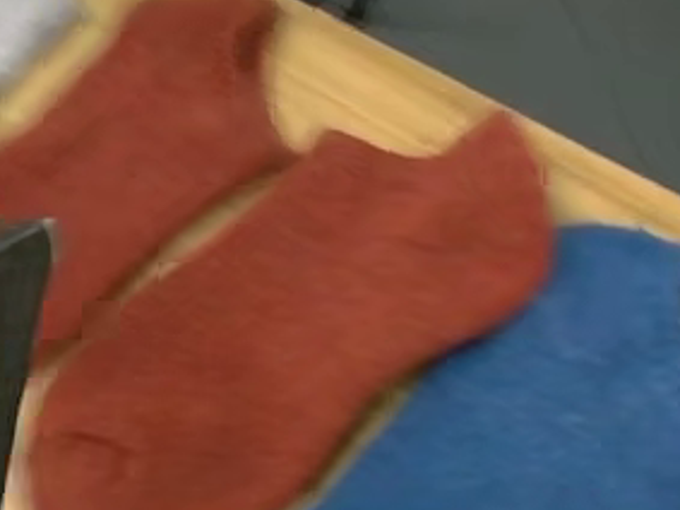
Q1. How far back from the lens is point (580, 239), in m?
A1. 0.285 metres

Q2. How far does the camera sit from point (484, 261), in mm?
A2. 282 millimetres

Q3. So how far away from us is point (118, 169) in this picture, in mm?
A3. 327 millimetres

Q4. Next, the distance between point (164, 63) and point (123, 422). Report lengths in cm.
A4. 13.4 centimetres

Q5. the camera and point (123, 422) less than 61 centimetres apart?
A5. yes

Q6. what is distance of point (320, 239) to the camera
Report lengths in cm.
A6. 29.7 centimetres

